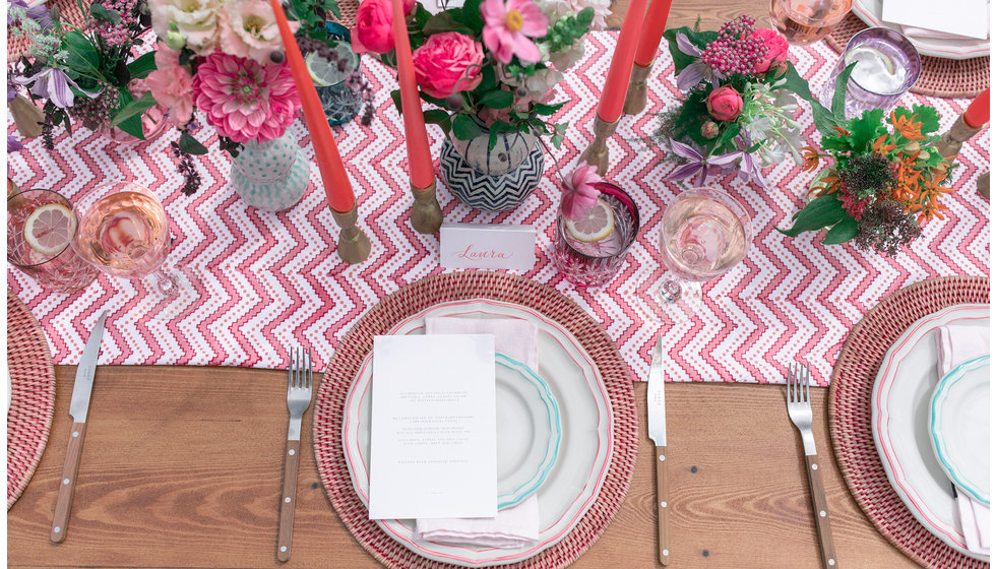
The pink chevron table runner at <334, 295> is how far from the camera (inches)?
34.0
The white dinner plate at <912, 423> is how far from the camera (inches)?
31.8
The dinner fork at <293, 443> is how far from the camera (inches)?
31.5
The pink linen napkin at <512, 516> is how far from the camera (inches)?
30.4
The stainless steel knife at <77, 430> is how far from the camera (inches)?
31.6
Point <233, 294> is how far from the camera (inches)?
34.0
